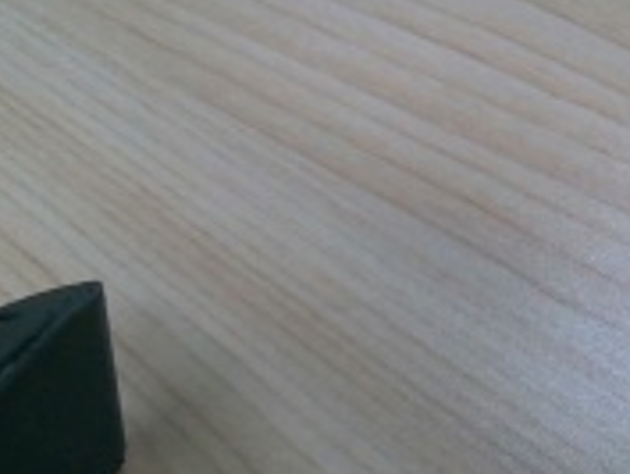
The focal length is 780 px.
Find the depth of the spot at pixel (343, 1). Give it in centimeters.
About 13.2 cm.
how far apart the spot at pixel (318, 51) and the spot at pixel (343, 1)
Give it in centimeters.
About 1.1 cm.
Say the depth of the spot at pixel (133, 351). Give it in centimeters.
About 10.7 cm.
distance from camera to the spot at pixel (147, 172)? Give it in centimeters.
About 12.0 cm.
Which of these is closer to the viewer: the spot at pixel (393, 422) or the spot at pixel (318, 51)?
The spot at pixel (393, 422).
